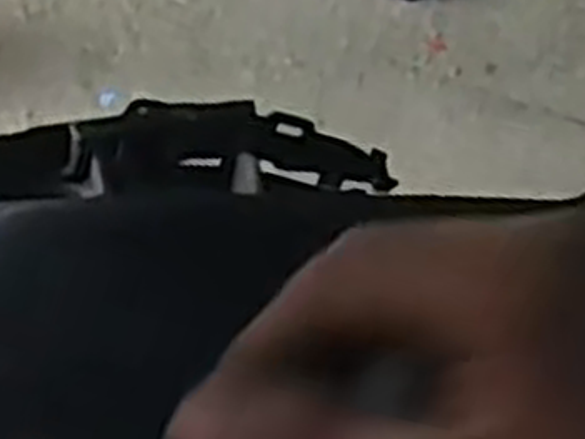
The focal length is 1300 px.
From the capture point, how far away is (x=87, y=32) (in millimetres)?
1592

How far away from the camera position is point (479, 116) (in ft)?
4.974

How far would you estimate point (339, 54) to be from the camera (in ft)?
5.143

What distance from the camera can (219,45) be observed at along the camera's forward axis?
5.181 ft

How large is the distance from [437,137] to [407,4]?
0.193m

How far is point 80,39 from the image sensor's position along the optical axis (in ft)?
5.206

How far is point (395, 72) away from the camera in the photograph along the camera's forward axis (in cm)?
155.0

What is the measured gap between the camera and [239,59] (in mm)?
1570

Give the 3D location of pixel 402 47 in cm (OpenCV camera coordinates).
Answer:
(13.3, -20.8, 156.5)

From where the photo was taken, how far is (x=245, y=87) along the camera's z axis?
5.150ft

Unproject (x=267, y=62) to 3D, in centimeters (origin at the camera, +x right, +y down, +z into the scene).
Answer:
(-3.0, -18.9, 156.7)

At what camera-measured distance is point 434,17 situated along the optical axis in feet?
5.186

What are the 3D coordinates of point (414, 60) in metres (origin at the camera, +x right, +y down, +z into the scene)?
(0.147, -0.191, 1.560)
